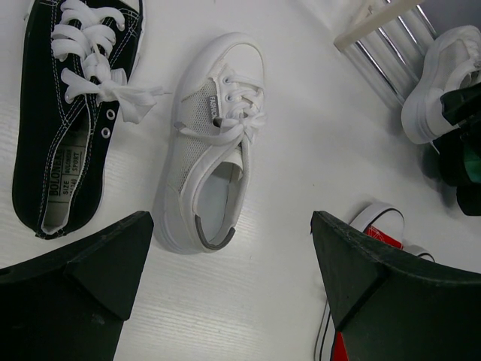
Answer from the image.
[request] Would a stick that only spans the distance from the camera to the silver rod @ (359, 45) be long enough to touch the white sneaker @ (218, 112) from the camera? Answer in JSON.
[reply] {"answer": "yes"}
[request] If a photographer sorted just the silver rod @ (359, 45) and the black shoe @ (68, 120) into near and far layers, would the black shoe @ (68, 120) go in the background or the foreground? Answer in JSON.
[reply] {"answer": "the foreground"}
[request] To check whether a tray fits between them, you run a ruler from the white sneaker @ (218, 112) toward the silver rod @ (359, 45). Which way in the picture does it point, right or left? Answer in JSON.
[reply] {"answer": "right"}
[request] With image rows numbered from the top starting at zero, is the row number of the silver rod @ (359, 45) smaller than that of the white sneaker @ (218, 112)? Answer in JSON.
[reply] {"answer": "yes"}
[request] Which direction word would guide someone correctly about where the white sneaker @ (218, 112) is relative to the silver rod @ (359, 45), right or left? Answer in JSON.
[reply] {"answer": "left"}
